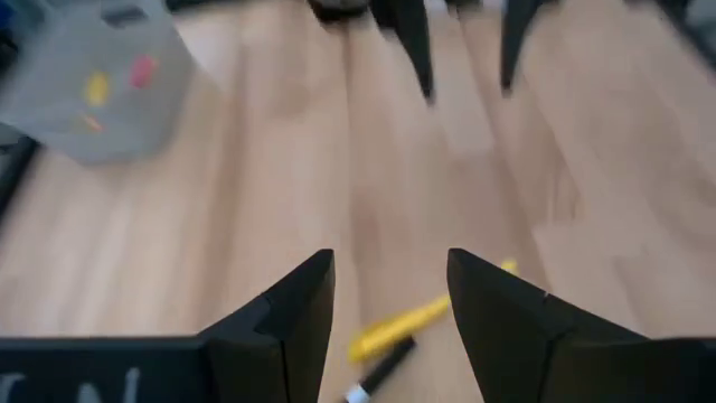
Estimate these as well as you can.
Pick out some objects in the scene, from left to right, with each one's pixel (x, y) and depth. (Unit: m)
1. gray fabric bin: [44, 99]; 0.398 m
2. yellow marker: [97, 85]; 0.472 m
3. black marker: [363, 387]; 0.244 m
4. yellow marker: [383, 335]; 0.255 m

